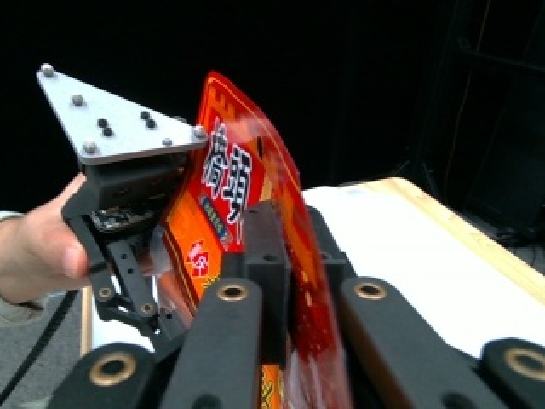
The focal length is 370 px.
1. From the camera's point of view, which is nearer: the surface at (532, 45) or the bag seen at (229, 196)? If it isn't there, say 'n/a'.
bag seen at (229, 196)
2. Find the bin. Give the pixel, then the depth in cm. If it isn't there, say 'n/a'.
n/a
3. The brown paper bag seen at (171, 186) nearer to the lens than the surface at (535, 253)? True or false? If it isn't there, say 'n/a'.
n/a
